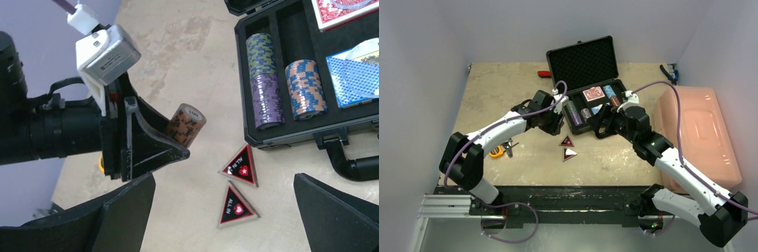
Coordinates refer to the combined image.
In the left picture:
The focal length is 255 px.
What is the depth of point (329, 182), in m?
0.314
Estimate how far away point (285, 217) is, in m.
0.330
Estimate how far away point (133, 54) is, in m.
0.213
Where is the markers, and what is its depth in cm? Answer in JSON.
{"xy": [238, 191], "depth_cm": 37.6}
